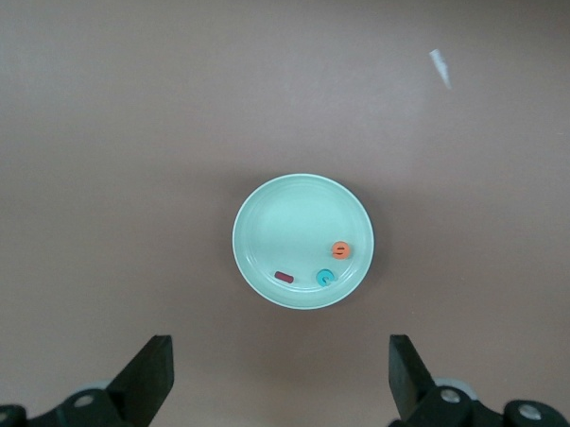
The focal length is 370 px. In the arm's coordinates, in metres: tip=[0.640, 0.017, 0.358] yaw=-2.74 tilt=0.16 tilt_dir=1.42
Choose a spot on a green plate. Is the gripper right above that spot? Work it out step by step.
Green plate: at (290, 221)
Spot straight below the gripper: (319, 191)
Gap right in the picture ≈ -0.043 m
Gap up in the picture ≈ -0.045 m
Picture right, in the arm's axes = (cos(yaw), sin(yaw)) = (cos(-2.74), sin(-2.74)) = (-0.920, -0.391)
Picture up, in the arm's axes = (-sin(yaw), cos(yaw)) = (0.391, -0.920)
Move = gap right × picture right + gap up × picture up = -0.043 × (-0.920, -0.391) + (-0.045) × (0.391, -0.920) = (0.022, 0.058) m
New position = tip + move = (0.640, 0.017) + (0.022, 0.058) = (0.662, 0.075) m
Distance to move = √(0.022² + 0.058²) = 0.062 m
Lined up (within 0.02 m)? 0.062 ≥ 0.02, so no
